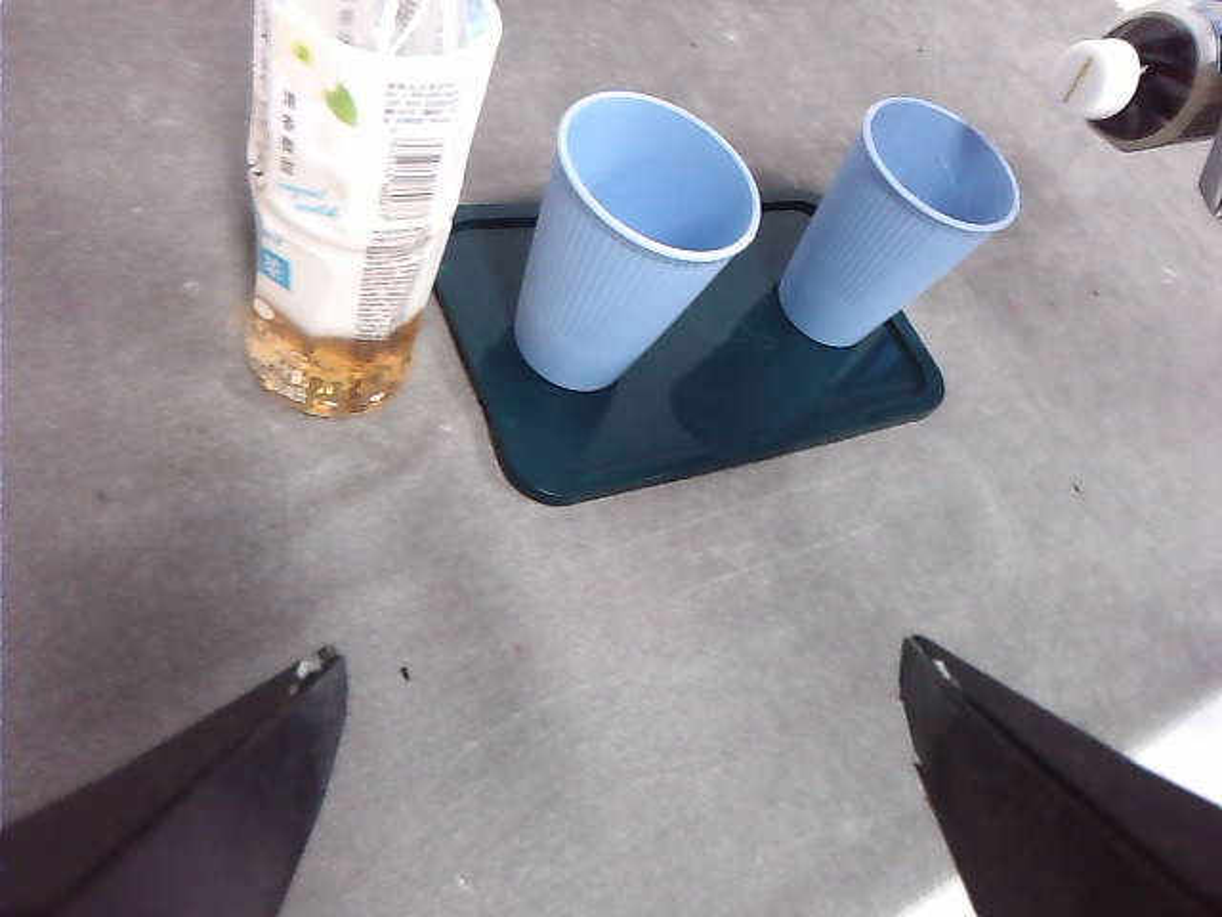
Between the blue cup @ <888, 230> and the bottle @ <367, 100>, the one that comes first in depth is the bottle.
